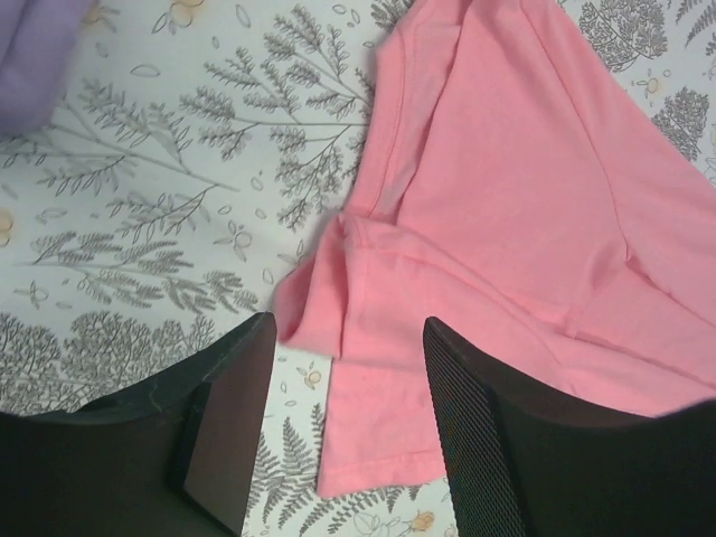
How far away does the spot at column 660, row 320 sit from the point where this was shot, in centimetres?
About 35.7cm from the camera.
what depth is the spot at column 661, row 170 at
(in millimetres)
Roughly 312mm.
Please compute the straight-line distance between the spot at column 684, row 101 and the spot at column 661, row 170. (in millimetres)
approx 48mm
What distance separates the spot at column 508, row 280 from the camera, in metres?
0.286m from the camera.
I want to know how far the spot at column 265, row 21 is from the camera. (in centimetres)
Somewhere near 20.4cm.
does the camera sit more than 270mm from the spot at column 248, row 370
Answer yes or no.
No
